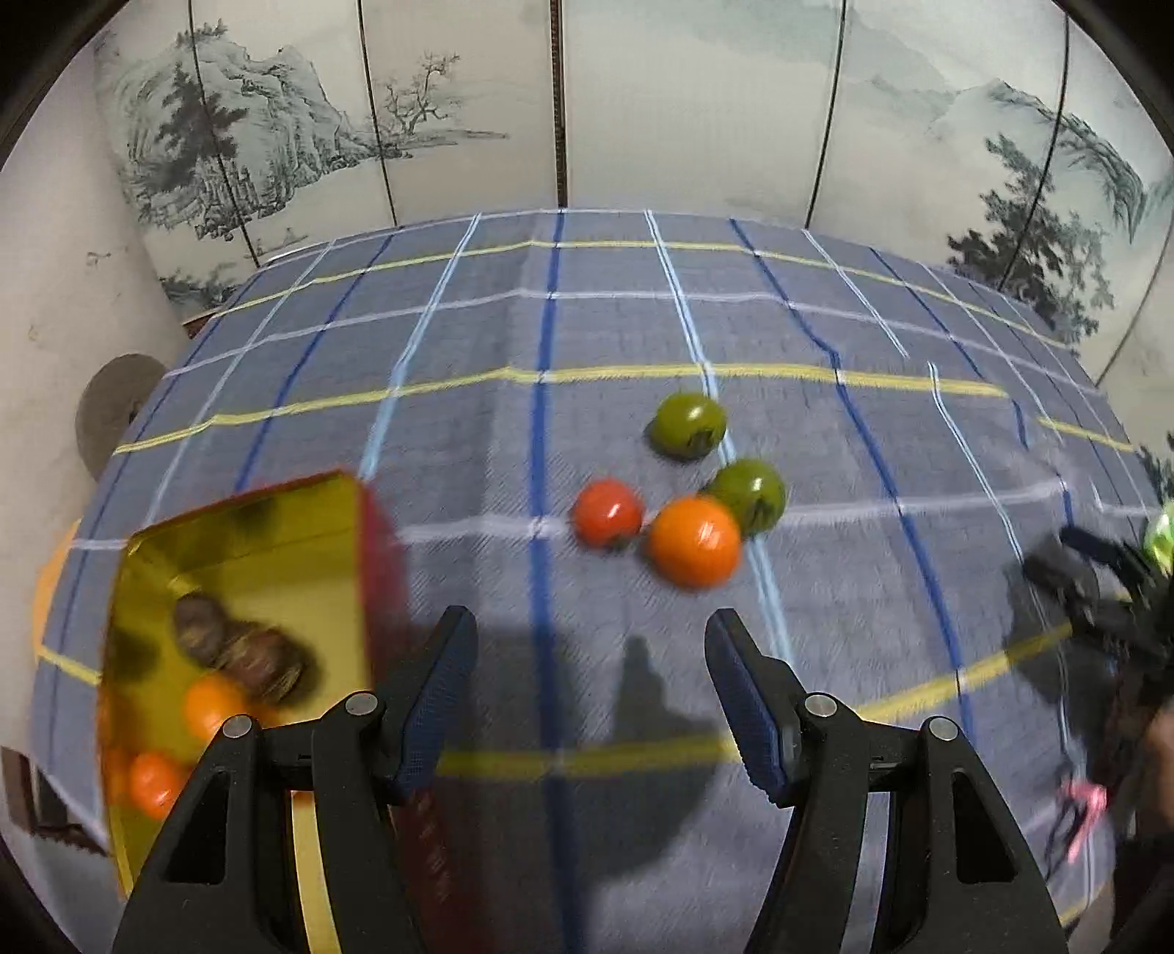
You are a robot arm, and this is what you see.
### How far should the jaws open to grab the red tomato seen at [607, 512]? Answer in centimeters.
3.1 centimeters

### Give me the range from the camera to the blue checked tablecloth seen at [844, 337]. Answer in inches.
12.5 inches

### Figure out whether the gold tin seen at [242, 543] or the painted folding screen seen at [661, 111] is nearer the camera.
the gold tin

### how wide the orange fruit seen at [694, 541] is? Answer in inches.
1.6 inches

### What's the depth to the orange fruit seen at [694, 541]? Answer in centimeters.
17.3 centimeters

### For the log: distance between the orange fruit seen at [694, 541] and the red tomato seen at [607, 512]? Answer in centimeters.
4.0 centimeters

